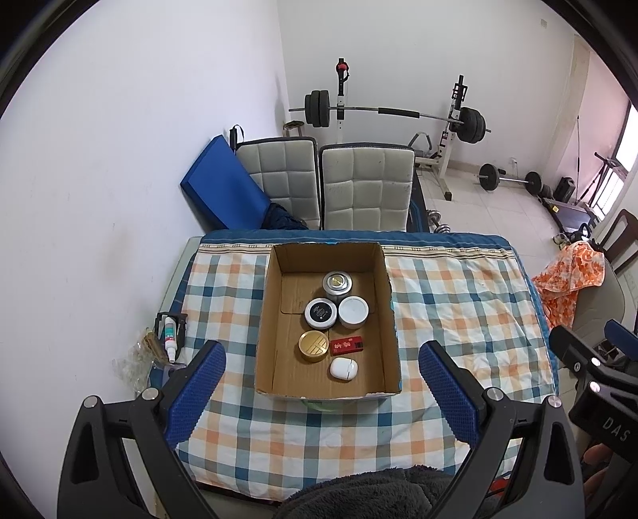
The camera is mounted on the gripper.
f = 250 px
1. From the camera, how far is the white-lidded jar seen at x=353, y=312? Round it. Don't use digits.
Fifty-three centimetres.
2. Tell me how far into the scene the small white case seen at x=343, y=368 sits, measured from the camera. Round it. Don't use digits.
Forty-seven centimetres.
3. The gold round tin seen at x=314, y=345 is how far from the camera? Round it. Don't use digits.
Forty-nine centimetres.
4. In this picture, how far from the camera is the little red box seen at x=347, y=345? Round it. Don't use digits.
Fifty-one centimetres.
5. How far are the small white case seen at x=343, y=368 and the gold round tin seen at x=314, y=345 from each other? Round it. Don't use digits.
Eight centimetres.
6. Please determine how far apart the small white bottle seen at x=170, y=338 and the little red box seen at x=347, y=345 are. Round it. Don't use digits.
Forty-four centimetres.
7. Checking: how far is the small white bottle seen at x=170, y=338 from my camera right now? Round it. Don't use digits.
Fifty-two centimetres.
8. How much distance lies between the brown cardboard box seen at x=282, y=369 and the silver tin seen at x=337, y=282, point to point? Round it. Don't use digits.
Twenty-three centimetres.
